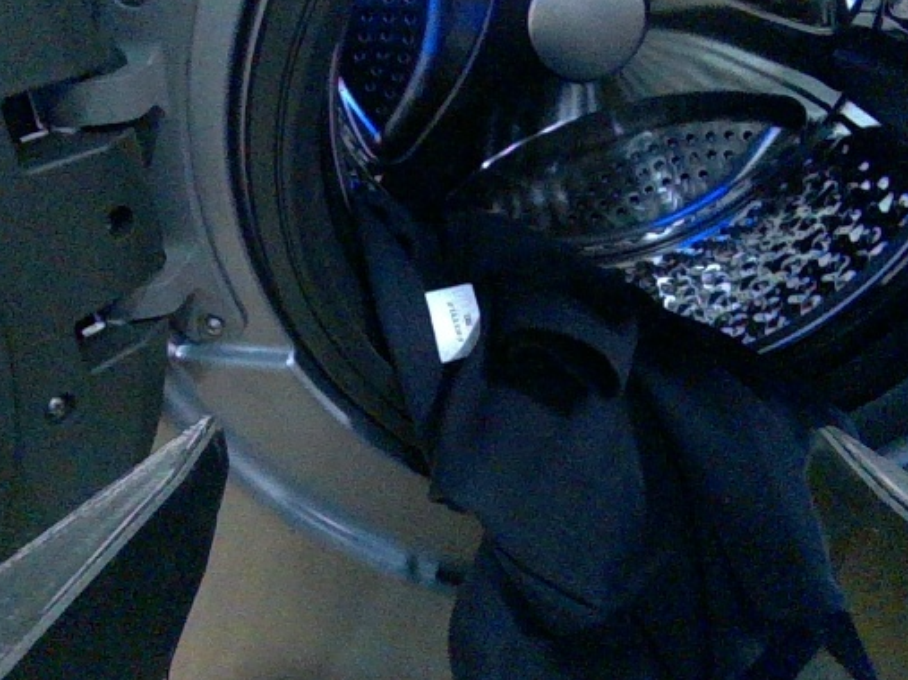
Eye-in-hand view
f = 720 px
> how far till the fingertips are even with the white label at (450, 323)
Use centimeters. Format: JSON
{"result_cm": 22.7}
